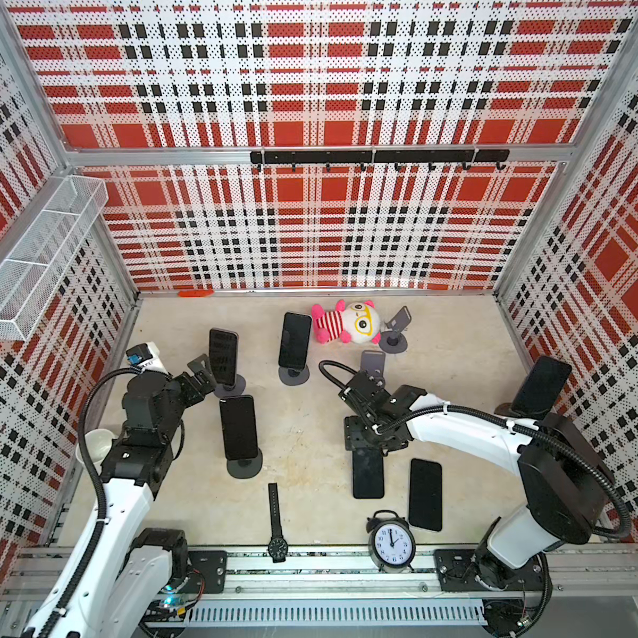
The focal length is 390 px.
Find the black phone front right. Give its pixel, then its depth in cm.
(425, 479), 85.5 cm
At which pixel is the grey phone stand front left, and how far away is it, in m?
(237, 467), 0.883 m
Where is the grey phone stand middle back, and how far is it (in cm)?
(288, 376), 103.8 cm
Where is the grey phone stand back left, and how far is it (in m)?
(238, 389), 1.013 m
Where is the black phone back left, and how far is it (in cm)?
(224, 344), 92.4 cm
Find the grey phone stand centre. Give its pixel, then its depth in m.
(372, 360), 0.961 m
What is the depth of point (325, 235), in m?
1.134
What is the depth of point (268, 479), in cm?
86.9
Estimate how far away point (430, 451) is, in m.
0.912
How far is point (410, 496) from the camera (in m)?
0.834
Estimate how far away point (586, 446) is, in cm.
47.4
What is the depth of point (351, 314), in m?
1.084
